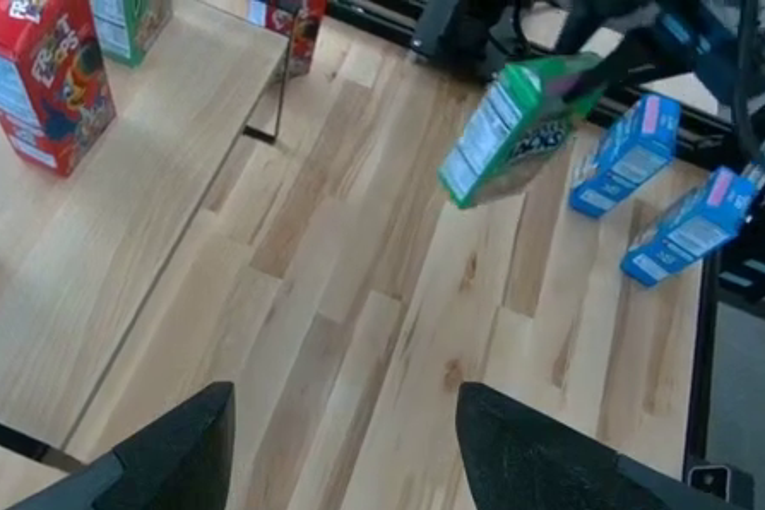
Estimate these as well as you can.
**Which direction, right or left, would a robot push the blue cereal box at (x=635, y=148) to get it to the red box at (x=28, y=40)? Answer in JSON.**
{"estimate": "left"}

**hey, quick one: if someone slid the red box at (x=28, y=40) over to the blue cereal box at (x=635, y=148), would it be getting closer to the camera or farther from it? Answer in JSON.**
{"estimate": "farther"}

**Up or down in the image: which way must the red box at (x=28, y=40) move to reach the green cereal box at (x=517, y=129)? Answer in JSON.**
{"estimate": "down"}

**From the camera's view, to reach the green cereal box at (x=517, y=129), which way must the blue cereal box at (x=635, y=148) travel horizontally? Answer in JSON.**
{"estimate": "left"}

